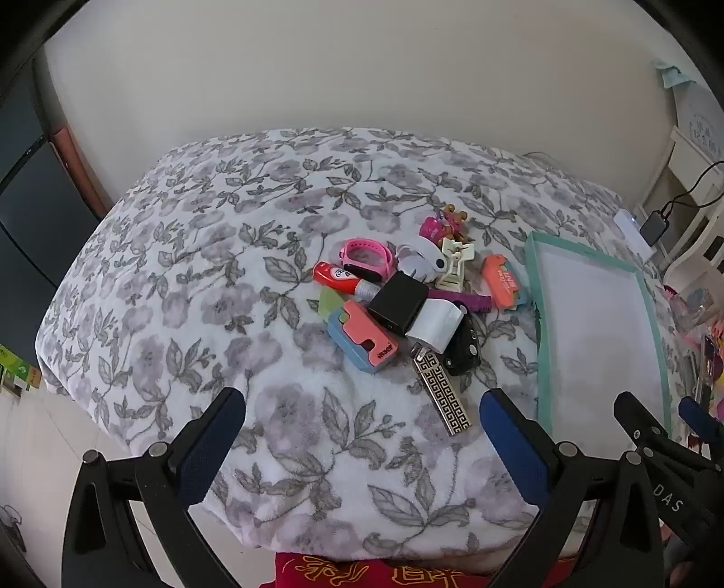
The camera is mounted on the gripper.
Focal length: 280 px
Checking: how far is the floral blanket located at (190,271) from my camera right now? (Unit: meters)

Roughly 0.329 m.

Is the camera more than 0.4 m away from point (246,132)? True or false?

true

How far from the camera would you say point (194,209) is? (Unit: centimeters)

Estimated at 40.6 cm.

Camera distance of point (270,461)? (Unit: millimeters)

Estimated at 212 mm.

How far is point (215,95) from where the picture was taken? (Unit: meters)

Roughly 0.489 m.

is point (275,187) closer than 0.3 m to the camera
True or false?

false

